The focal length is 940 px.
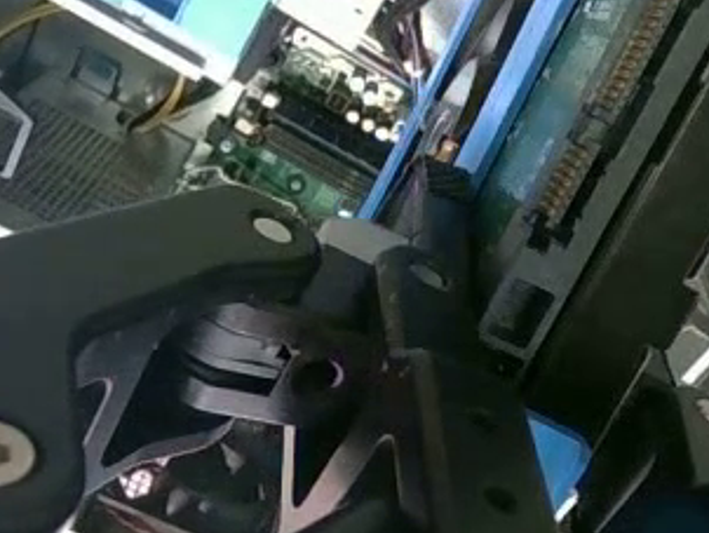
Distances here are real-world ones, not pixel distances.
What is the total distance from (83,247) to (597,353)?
6.5cm

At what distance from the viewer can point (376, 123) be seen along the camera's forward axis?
1.644 ft

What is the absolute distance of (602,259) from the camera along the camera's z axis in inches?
4.56

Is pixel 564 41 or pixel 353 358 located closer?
pixel 353 358

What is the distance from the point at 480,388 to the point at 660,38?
0.169ft

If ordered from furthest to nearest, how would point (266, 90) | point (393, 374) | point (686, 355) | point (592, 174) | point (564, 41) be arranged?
point (266, 90), point (686, 355), point (564, 41), point (592, 174), point (393, 374)

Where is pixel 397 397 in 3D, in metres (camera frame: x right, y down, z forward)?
(0.005, 0.013, 0.094)

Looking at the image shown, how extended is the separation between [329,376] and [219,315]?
0.052ft

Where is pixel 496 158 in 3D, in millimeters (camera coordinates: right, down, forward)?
(24, -18, 155)

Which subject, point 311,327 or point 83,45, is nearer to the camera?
point 311,327

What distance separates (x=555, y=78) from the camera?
145mm

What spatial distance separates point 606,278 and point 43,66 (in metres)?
0.463

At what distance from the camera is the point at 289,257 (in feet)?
0.362

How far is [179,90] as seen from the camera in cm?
48.5

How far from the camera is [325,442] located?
10.9 cm

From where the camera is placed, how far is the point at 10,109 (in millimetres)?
376

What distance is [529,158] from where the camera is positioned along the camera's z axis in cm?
13.7

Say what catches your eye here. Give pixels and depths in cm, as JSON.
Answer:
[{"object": "disk", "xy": [649, 102], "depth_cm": 11.3}]
